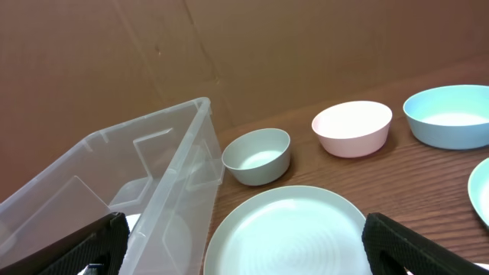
<question>How far does the hand need to go straight ahead to be even with the white plate at pixel (289,233)?</question>
<answer>around 15.4 centimeters</answer>
<question>Along the approach direction, how far must the gripper still advance to reach the bowl at pixel (350,126)?</question>
<answer>around 33.5 centimeters</answer>
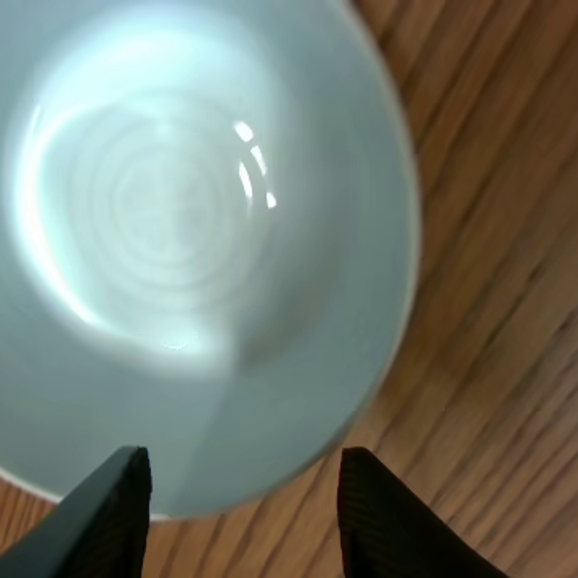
<question>How far does the hand need to go straight ahead to be even with the bowl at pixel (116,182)?</question>
<answer>around 6.6 centimeters</answer>
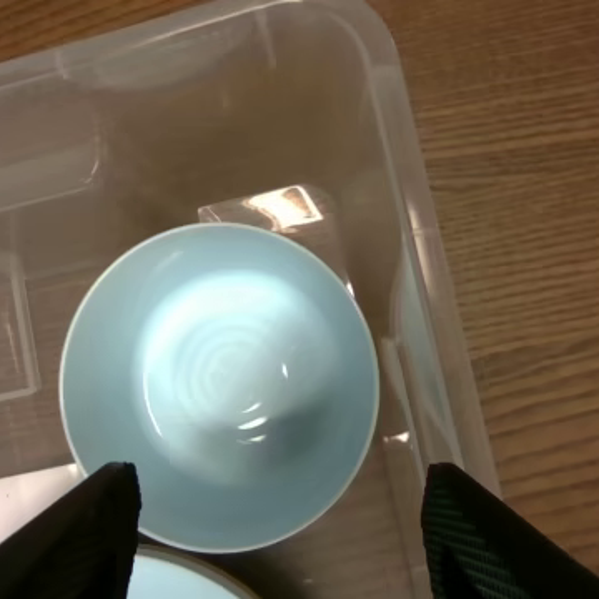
<question>How far does the hand need to go straight ahead to be even with the blue bowl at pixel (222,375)?</question>
<answer>around 12.5 centimeters</answer>
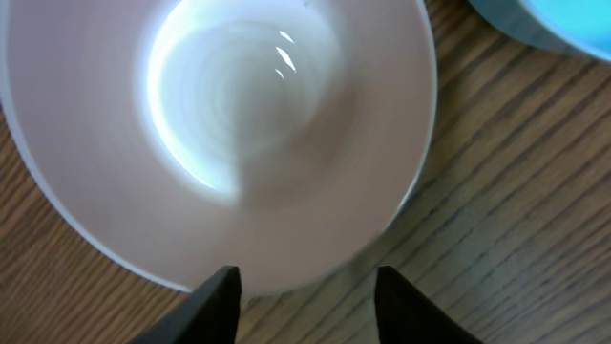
<question>How far does the hand need to go straight ahead to be even with the white plate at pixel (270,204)?</question>
<answer>around 5.0 centimeters</answer>
